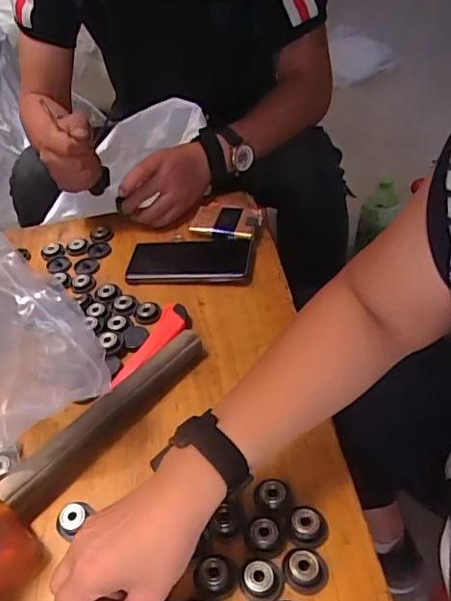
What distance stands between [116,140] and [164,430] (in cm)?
68.7

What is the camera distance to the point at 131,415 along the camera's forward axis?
525mm

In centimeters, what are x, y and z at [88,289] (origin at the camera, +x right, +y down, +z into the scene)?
(-17.8, -1.4, 68.7)

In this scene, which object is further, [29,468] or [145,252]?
[145,252]

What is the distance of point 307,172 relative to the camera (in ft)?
2.99

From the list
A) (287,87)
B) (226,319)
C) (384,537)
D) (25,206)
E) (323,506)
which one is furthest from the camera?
(25,206)

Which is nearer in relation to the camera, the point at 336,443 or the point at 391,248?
the point at 391,248

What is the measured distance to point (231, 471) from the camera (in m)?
0.36

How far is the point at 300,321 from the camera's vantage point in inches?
16.13

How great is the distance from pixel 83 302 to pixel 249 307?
0.21 meters

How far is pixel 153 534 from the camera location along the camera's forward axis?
1.133 ft

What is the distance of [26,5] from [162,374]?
80.8 cm

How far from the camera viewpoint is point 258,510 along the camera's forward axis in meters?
0.44

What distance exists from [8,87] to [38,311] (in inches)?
37.27

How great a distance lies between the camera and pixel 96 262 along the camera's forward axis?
29.13 inches

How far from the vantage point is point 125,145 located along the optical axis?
40.97 inches

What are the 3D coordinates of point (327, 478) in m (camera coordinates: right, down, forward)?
(0.086, 0.151, 0.459)

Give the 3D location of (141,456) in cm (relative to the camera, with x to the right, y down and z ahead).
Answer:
(-7.9, 14.7, 49.7)

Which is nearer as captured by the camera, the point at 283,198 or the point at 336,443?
the point at 336,443

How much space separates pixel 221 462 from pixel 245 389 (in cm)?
5.8

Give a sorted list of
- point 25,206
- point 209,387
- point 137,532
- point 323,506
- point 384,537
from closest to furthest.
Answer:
point 137,532, point 323,506, point 209,387, point 384,537, point 25,206

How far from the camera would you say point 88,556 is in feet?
1.09

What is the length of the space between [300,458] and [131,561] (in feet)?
0.58
